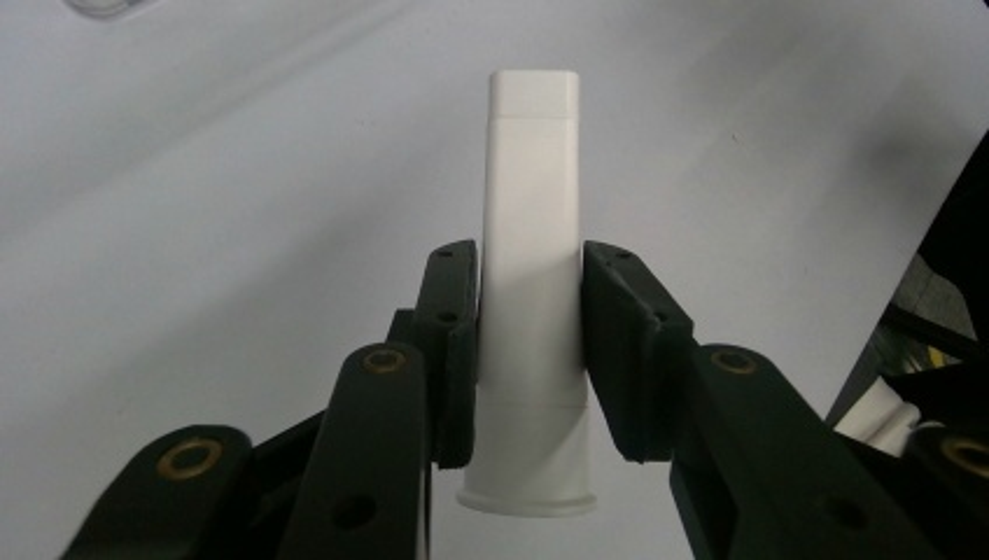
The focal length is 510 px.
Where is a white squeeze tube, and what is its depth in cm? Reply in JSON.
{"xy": [525, 470], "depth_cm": 9.3}
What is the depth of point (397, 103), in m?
0.177
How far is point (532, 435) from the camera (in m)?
0.094
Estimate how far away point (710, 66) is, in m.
0.245
